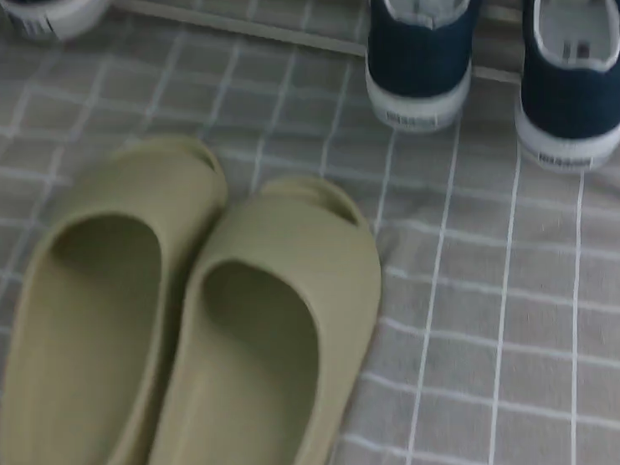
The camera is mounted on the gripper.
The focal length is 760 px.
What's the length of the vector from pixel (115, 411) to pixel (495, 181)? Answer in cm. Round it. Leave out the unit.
30
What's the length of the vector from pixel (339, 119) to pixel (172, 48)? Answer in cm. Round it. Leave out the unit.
16
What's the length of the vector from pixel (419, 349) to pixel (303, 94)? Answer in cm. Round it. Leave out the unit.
23
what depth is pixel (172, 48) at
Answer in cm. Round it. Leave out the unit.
64
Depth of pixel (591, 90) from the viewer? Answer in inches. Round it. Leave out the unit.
16
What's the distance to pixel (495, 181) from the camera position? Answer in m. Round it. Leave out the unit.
0.55
